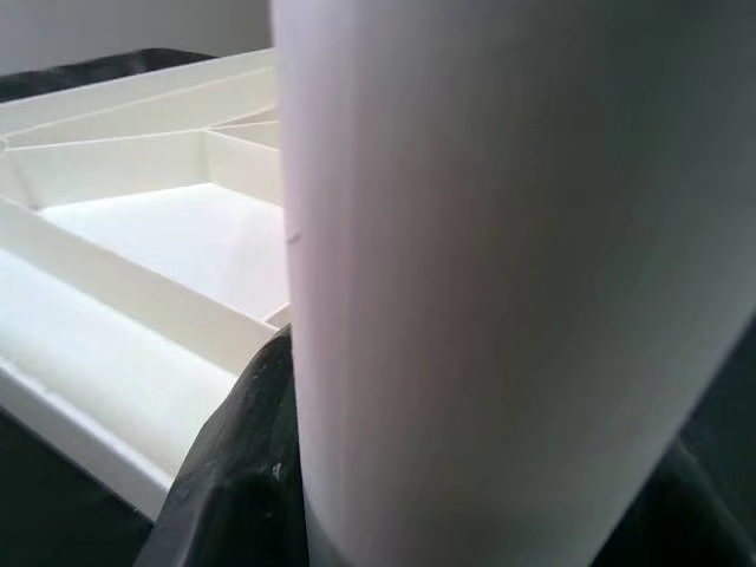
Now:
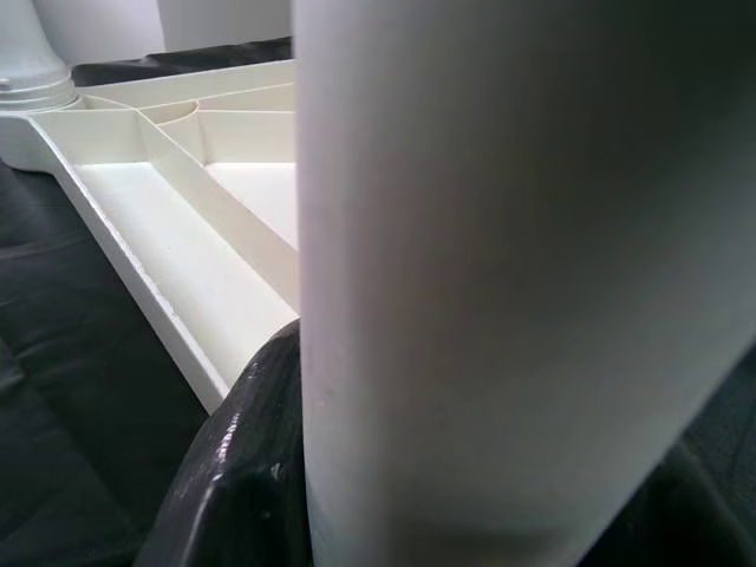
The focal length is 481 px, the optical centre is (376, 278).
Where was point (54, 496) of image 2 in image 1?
out of view
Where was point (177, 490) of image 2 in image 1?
on the gripper
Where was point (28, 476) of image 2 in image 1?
out of view
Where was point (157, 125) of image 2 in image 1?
out of view
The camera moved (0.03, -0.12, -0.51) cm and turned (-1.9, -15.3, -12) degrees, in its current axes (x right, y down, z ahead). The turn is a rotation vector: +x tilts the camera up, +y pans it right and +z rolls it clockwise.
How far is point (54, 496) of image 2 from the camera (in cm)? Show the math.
Same point in image 1: out of view, so can't triangulate
Depth by eye: about 14.3 cm
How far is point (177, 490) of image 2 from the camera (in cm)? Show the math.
Same point in image 1: it moves with the camera, so can't triangulate
Depth by eye: about 5.7 cm
